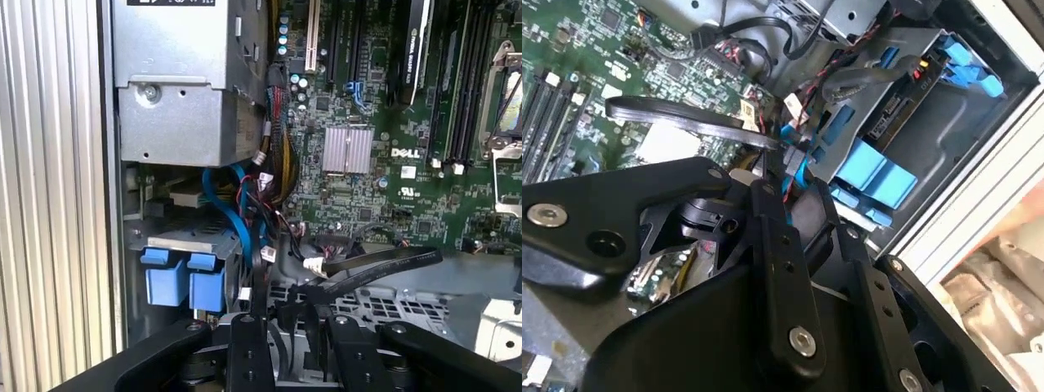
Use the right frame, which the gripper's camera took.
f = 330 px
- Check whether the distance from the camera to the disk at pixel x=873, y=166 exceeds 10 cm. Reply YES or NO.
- YES
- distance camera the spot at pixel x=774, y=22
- Around 27.1 cm
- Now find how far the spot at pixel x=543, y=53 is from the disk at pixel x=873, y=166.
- Around 26.5 cm
